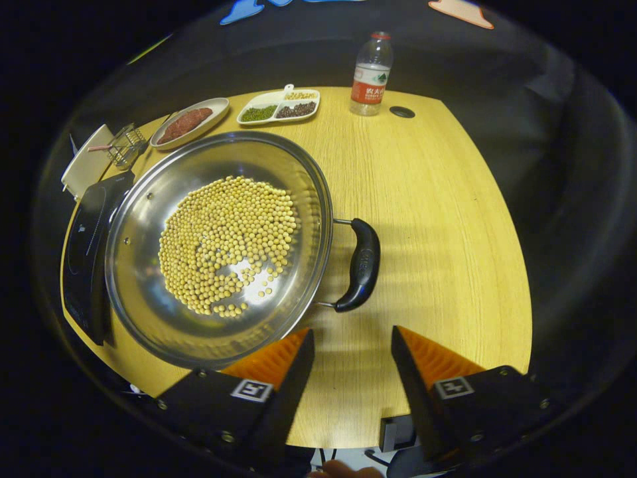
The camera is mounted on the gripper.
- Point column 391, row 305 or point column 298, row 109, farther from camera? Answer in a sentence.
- My answer is point column 298, row 109.
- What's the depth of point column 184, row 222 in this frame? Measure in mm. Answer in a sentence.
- That's 241 mm.
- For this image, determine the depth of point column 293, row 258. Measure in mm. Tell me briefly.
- Somewhere near 210 mm.
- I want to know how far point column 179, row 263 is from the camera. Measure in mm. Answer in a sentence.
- The depth is 217 mm.
